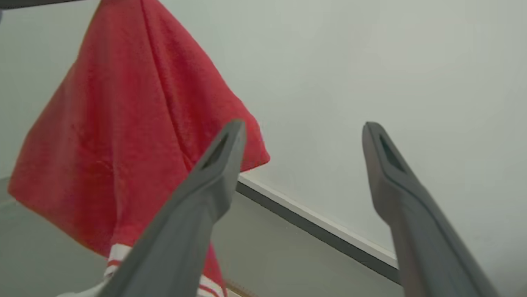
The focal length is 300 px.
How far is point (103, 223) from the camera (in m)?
0.19
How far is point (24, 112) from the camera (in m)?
0.73
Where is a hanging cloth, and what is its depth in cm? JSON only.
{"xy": [132, 112], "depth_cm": 17.5}
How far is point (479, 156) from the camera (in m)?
0.54
